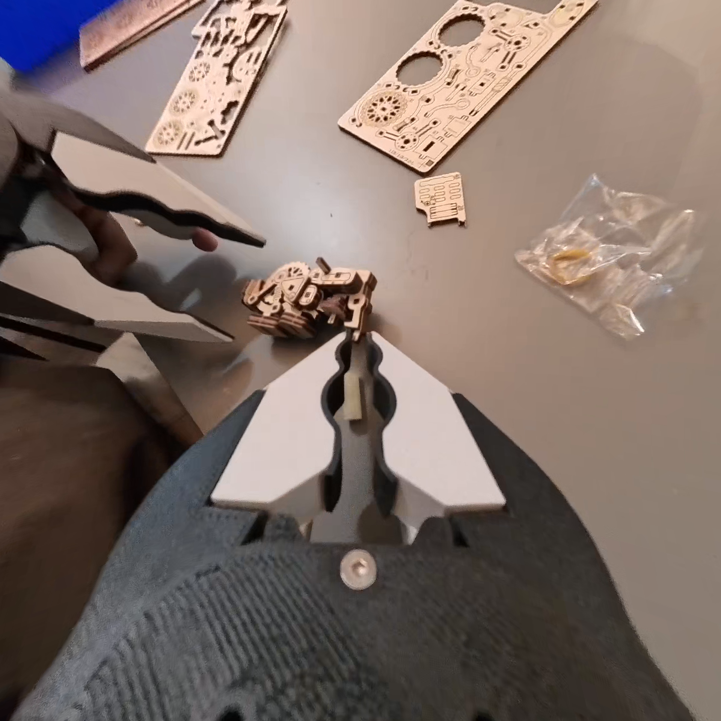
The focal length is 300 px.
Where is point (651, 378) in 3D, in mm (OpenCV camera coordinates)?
(131, 8, 136)

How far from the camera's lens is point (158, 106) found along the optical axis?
299 millimetres

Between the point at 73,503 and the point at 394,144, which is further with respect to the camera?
the point at 394,144

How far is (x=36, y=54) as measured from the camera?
387 mm

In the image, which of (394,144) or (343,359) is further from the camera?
(394,144)

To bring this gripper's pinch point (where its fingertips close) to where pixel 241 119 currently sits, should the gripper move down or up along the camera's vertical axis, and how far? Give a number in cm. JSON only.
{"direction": "up", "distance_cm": 19.4}

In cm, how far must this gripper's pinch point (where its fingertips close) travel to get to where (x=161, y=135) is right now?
29.5

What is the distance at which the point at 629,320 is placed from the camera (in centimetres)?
14.4

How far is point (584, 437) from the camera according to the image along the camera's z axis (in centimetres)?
13.7

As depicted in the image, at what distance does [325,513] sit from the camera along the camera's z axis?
0.156 metres

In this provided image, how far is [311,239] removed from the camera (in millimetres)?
207

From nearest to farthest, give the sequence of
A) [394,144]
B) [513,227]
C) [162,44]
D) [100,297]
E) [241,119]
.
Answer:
[100,297] → [513,227] → [394,144] → [241,119] → [162,44]

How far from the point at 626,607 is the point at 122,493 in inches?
10.18

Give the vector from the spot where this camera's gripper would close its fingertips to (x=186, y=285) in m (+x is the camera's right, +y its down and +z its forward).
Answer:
(-0.129, -0.041, 0.072)

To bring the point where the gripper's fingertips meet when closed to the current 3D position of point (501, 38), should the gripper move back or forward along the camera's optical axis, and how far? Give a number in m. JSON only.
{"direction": "forward", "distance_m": 0.057}

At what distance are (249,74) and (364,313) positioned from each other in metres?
0.277

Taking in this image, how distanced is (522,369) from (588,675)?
0.419 feet

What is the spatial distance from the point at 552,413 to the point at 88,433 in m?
0.274

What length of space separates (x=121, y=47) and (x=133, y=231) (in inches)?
10.85

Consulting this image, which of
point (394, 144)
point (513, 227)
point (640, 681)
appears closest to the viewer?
point (640, 681)

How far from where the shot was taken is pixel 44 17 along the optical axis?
1.189ft

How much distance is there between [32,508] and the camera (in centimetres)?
15.9

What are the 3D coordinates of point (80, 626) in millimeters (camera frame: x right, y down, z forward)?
(-44, 41, 47)

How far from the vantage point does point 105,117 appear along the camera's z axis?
319 millimetres

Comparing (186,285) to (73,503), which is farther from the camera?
(186,285)

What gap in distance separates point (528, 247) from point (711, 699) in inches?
7.59

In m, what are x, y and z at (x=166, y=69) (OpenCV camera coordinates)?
(-0.201, -0.302, 0.314)
